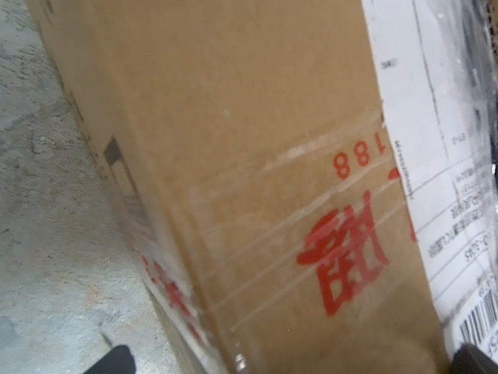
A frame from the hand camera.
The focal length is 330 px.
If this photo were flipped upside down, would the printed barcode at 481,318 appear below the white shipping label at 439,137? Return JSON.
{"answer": "no"}

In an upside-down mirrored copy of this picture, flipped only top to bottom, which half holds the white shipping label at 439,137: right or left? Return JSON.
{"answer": "right"}

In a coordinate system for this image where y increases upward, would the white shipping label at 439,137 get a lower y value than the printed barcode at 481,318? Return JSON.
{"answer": "no"}

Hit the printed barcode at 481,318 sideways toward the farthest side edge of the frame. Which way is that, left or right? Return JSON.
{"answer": "left"}

